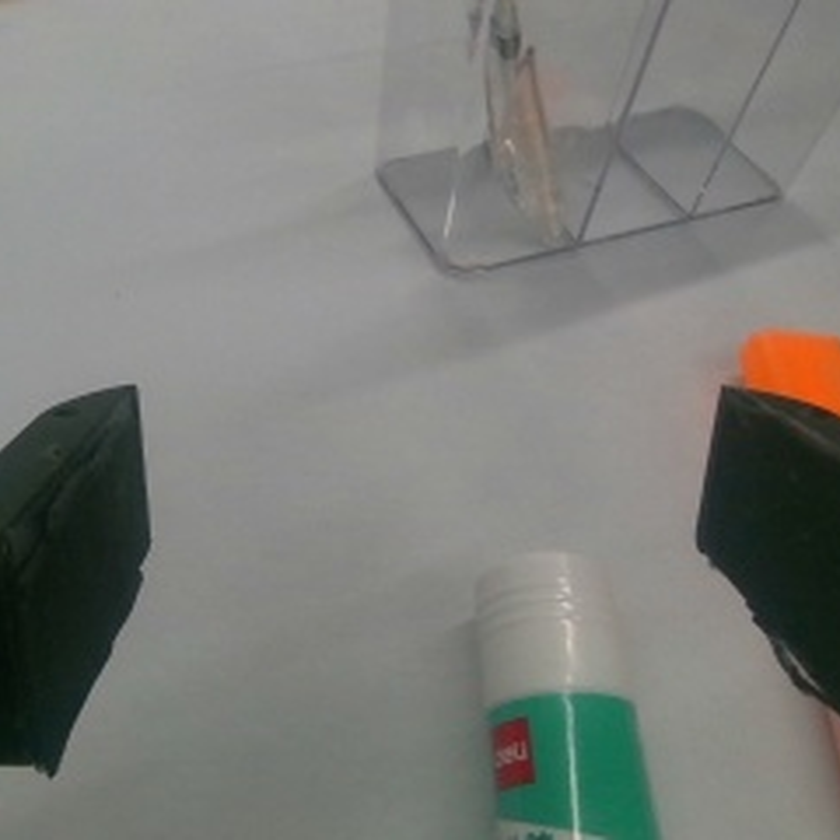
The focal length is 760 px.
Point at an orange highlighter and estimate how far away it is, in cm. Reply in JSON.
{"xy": [796, 362], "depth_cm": 18.3}
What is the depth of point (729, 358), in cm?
20.6
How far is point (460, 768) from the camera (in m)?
0.14
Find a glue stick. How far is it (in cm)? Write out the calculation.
Position in the image: (554, 691)
Endpoints: (488, 707), (627, 692)
Size in the image = √((627 - 488)² + (707 - 692)²) = 140 px
Real size ≈ 2.3 cm
Distance from the camera = focal length × real size / size in the image = 760 × 2.3 / 140 = 12.5 cm
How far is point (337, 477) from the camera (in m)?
0.18
